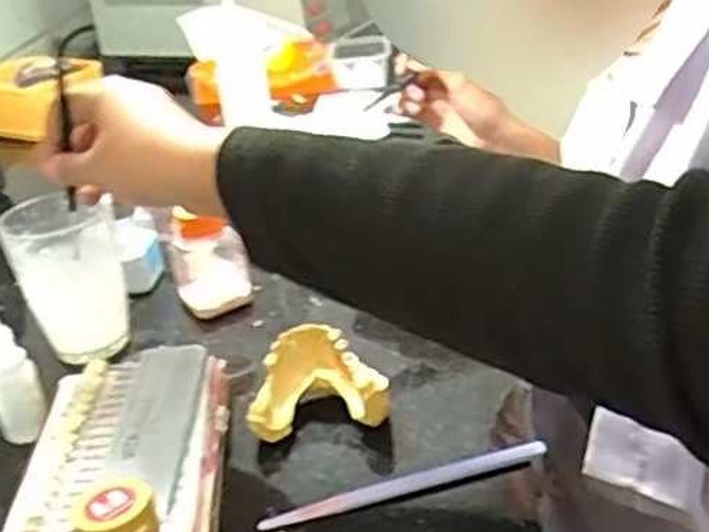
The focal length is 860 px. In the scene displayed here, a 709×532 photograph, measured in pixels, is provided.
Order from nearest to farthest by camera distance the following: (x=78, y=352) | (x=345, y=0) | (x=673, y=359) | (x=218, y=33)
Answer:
1. (x=673, y=359)
2. (x=78, y=352)
3. (x=218, y=33)
4. (x=345, y=0)

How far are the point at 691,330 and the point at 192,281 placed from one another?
14.81 inches

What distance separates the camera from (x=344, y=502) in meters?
0.40

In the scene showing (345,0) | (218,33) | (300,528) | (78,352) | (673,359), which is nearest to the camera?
(673,359)

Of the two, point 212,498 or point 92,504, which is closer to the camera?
point 92,504

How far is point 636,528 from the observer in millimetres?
588

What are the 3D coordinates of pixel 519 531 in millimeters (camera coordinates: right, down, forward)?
(72, 116, 371)

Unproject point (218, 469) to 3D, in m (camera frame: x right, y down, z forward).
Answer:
(-0.066, 0.099, 0.414)

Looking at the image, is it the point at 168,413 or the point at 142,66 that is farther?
the point at 142,66

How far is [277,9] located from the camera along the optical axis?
1.14m

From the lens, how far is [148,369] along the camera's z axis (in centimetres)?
47.2

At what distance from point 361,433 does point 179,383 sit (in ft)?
0.33

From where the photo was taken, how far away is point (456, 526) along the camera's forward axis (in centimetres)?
37.6

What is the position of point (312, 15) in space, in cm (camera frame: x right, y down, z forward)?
(-5.6, -33.8, 116.3)

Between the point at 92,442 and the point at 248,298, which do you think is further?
the point at 248,298

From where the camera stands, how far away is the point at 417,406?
1.500 ft

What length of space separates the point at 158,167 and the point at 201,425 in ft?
0.43

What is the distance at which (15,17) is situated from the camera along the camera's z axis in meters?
1.41

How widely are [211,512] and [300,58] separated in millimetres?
759

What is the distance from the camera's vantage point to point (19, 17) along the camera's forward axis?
1.41 meters

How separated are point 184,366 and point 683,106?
31.8 cm

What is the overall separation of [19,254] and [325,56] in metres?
0.61

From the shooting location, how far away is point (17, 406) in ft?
1.51
